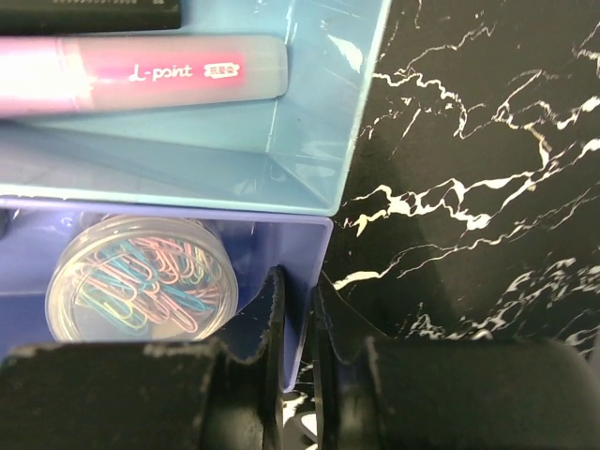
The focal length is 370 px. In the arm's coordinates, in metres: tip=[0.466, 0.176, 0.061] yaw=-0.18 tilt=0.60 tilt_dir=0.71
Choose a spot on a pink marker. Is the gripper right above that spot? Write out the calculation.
Pink marker: at (51, 75)
Going straight down, the gripper lands at: (261, 230)
Offset right in the image ≈ -0.073 m
Offset up in the image ≈ 0.077 m
Image right, in the arm's axes = (cos(yaw), sin(yaw)) = (cos(-0.18), sin(-0.18)) = (0.984, -0.179)
Image up, in the arm's axes = (-sin(yaw), cos(yaw)) = (0.179, 0.984)
Move = offset right * image right + offset up * image up = -0.073 * (0.984, -0.179) + 0.077 * (0.179, 0.984) = (-0.058, 0.089) m
New position = tip + move = (0.466, 0.176) + (-0.058, 0.089) = (0.408, 0.265) m
Length of the move = sqrt((-0.058)^2 + 0.089^2) = 0.106 m
Lined up (within 0.02 m)? 0.106 >= 0.02, so no
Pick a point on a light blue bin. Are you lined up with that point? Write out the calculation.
Light blue bin: at (274, 155)
Going straight down, the gripper lands at: (261, 230)
Offset right in the image ≈ 0.003 m
Offset up in the image ≈ 0.043 m
Image right, in the arm's axes = (cos(yaw), sin(yaw)) = (cos(-0.18), sin(-0.18)) = (0.984, -0.179)
Image up, in the arm's axes = (-sin(yaw), cos(yaw)) = (0.179, 0.984)
Move = offset right * image right + offset up * image up = 0.003 * (0.984, -0.179) + 0.043 * (0.179, 0.984) = (0.011, 0.042) m
New position = tip + move = (0.466, 0.176) + (0.011, 0.042) = (0.477, 0.218) m
Length of the move = sqrt(0.011^2 + 0.042^2) = 0.043 m
Lined up (within 0.02 m)? 0.043 >= 0.02, so no
